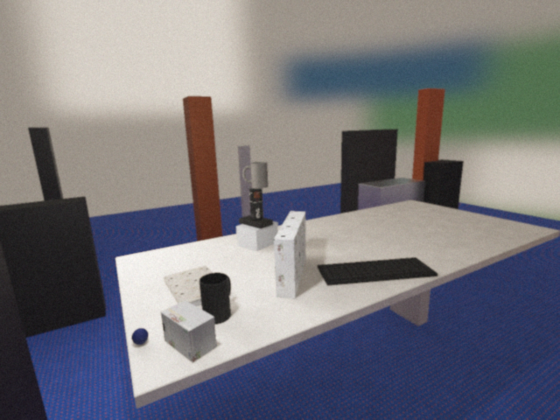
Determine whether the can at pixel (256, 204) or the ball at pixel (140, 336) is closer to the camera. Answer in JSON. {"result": "ball"}
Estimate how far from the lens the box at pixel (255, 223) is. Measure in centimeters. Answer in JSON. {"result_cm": 126}
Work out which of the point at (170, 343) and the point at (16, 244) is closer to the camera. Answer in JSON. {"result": "point at (170, 343)"}
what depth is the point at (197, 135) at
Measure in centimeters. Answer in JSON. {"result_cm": 231}
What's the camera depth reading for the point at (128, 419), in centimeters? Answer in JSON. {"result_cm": 132}
